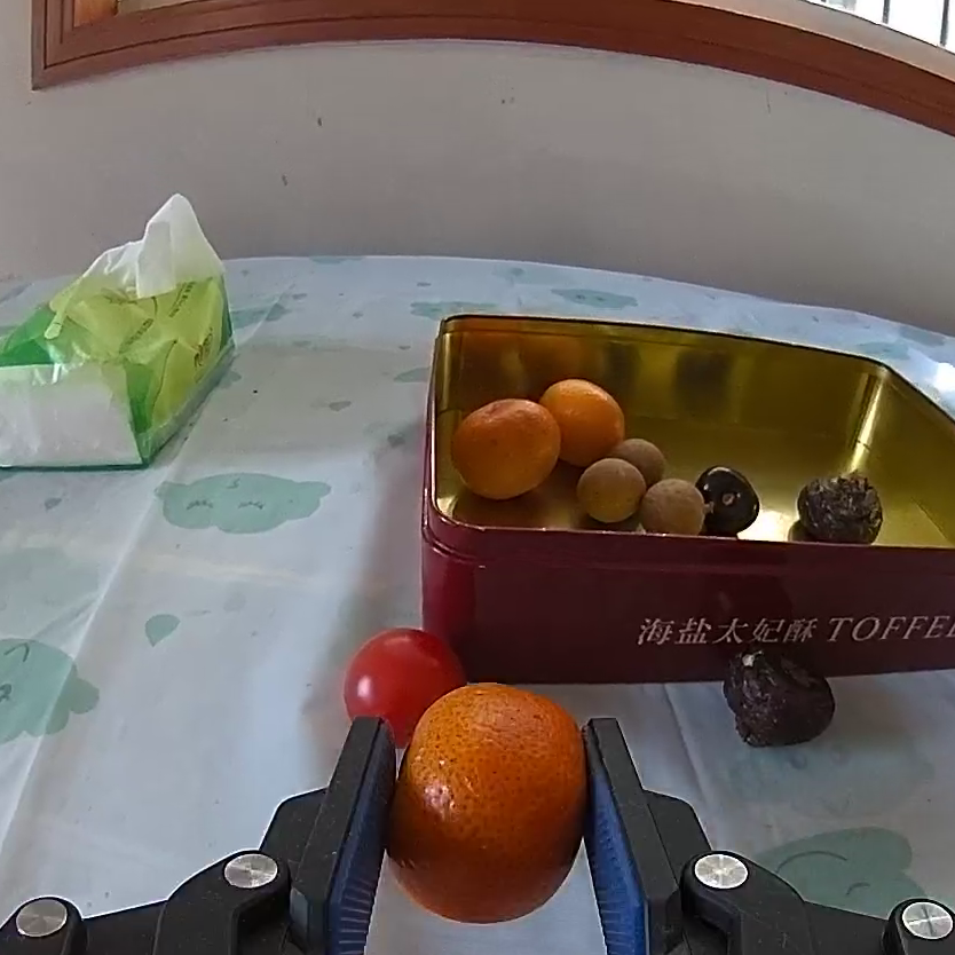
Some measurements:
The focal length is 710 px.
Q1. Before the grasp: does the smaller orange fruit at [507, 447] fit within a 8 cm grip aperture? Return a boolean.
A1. true

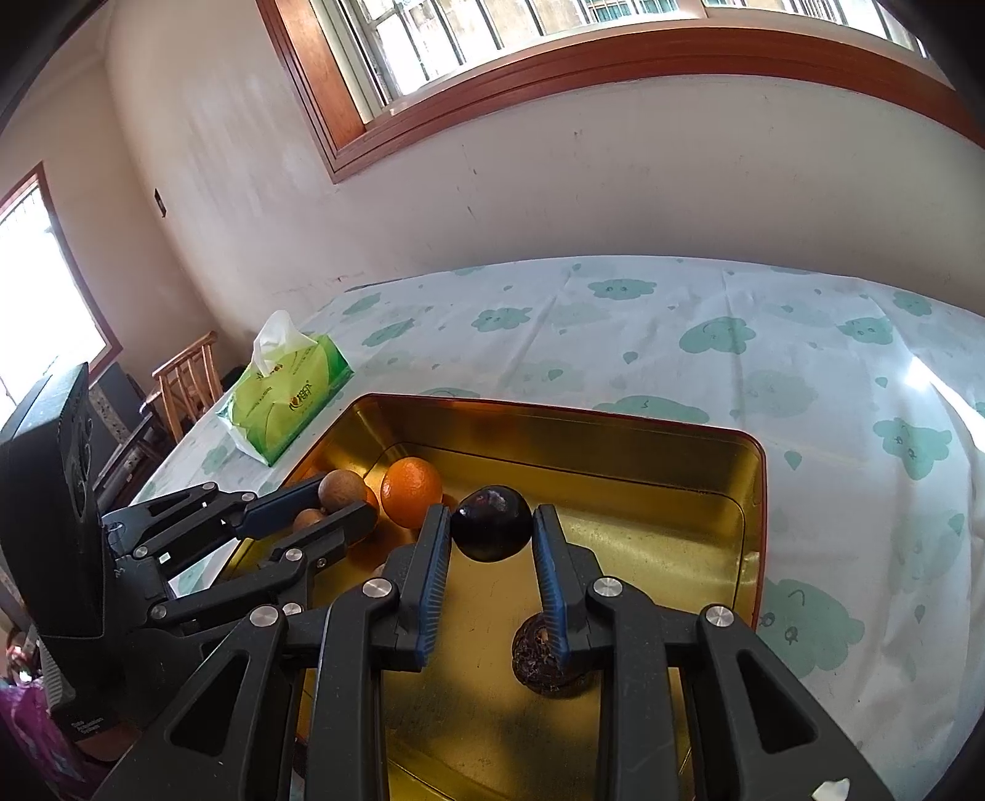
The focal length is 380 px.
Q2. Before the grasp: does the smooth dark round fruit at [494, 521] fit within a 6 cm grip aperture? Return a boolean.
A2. true

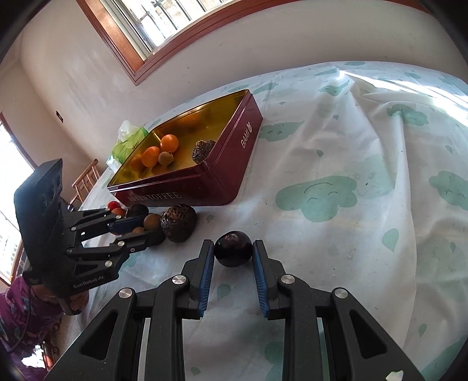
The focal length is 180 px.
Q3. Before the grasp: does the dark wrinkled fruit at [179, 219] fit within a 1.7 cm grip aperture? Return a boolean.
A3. false

